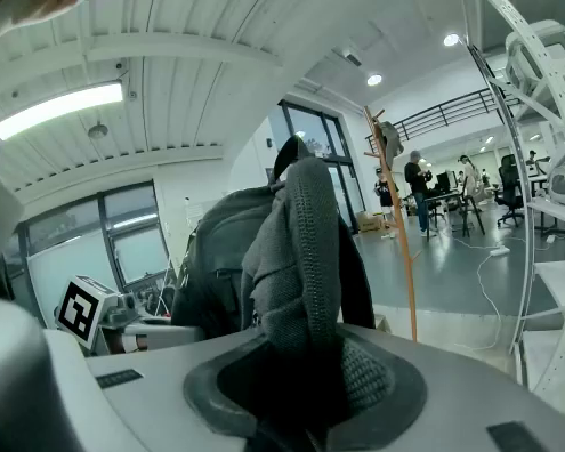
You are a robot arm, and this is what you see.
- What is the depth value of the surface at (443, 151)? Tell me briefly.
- 14 feet or so.
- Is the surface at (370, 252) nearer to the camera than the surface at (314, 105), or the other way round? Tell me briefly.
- Going with the surface at (370, 252).
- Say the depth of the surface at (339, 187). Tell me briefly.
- Roughly 17 feet from the viewpoint.
